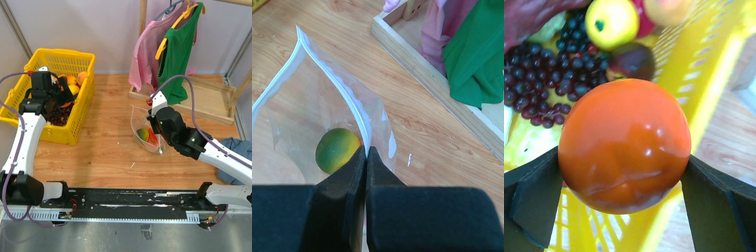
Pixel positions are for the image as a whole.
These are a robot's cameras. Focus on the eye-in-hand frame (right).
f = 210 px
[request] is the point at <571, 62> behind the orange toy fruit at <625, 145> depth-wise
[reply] yes
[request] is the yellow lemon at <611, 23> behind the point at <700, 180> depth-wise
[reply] yes
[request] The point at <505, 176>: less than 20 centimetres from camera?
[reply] yes
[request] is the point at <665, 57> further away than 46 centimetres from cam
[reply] no
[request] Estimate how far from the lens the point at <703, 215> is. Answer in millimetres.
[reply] Close to 103 millimetres.
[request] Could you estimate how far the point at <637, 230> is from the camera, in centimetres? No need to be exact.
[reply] Roughly 17 centimetres.
